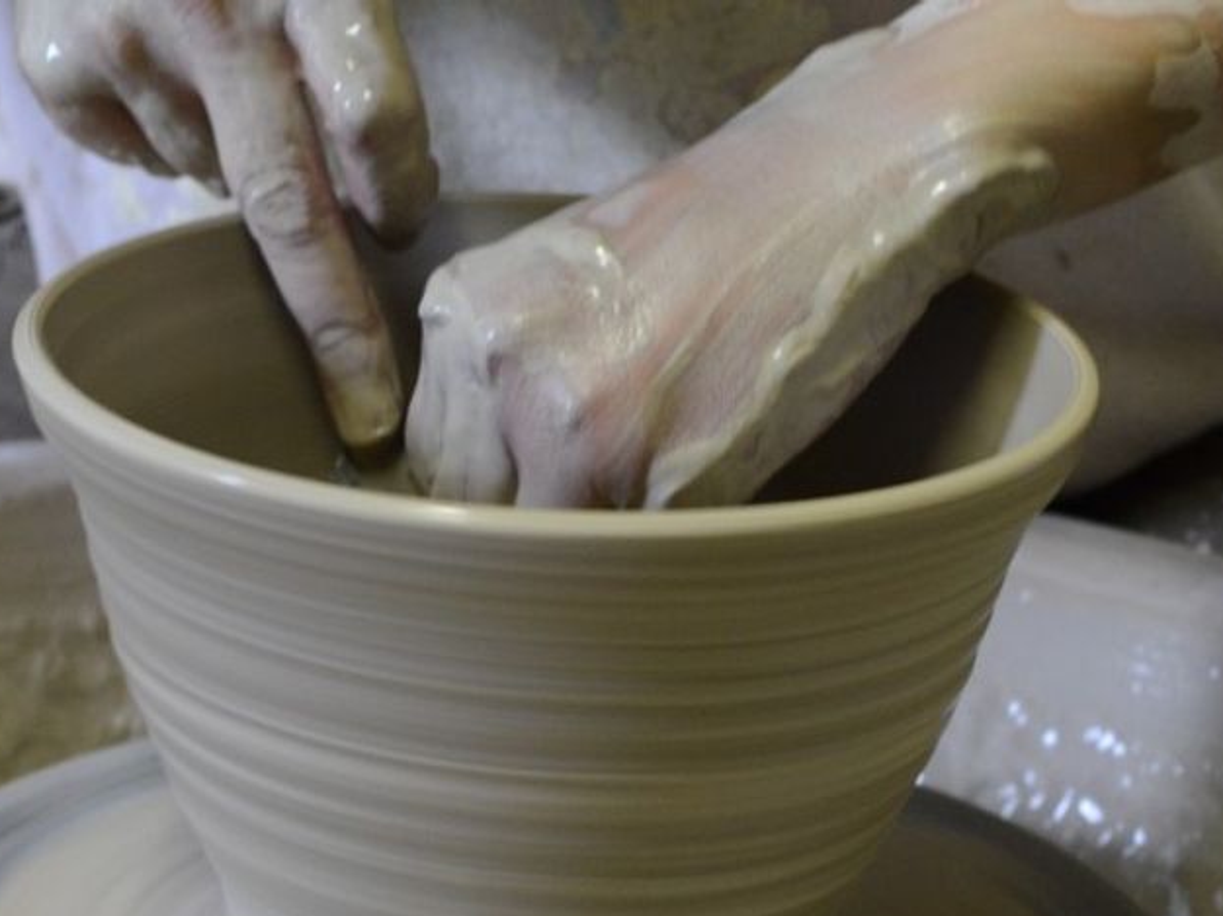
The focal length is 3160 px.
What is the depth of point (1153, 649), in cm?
92.5
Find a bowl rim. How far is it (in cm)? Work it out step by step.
Pixel: (505, 514)
Edges: (36, 405), (1052, 459)
Span in the image = √((1052 - 36)² + (459 - 405)²) = 1017 px
Physical span ≈ 20.9 cm
Depth = focal length · physical span / span in the image = 3160 · 20.9 / 1017 = 64.9 cm
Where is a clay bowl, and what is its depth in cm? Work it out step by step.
Pixel: (524, 676)
Edges: (110, 606), (930, 739)
Span in the image = √((930 - 110)² + (739 - 606)²) = 831 px
Physical span ≈ 18.0 cm
Depth = focal length · physical span / span in the image = 3160 · 18.0 / 831 = 68.4 cm
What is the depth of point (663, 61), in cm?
93.0
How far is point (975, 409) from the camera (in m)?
0.783
